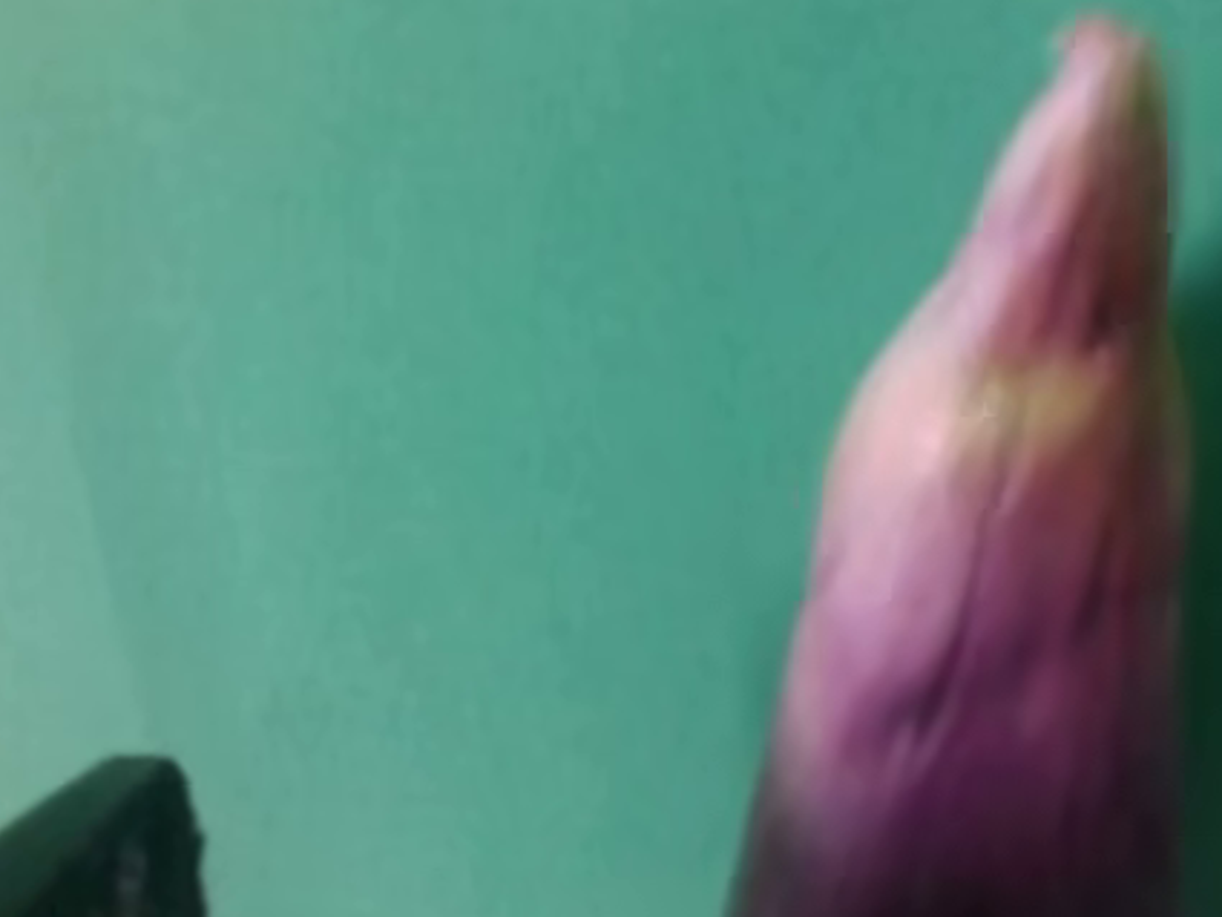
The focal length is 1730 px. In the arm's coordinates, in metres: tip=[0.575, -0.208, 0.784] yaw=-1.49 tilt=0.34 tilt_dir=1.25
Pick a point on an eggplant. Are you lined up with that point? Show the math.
Eggplant: pixel (956, 889)
Where the gripper would land: (860, 830)
Offset right in the picture ~ 0.007 m
Offset up in the picture ~ -0.003 m
Picture right, in the arm's axes = (cos(yaw), sin(yaw)) = (cos(-1.49), sin(-1.49)) = (0.081, -0.997)
Picture up, in the arm's axes = (-sin(yaw), cos(yaw)) = (0.997, 0.081)
Move = offset right * picture right + offset up * picture up = 0.007 * (0.081, -0.997) + (-0.003) * (0.997, 0.081) = (-0.002, -0.007) m
New position = tip + move = (0.575, -0.208) + (-0.002, -0.007) = (0.573, -0.215) m
Distance to move = sqrt((-0.002)**2 + (-0.007)**2) = 0.007 m
Lined up (within 0.02 m)? 0.007 < 0.02, so yes
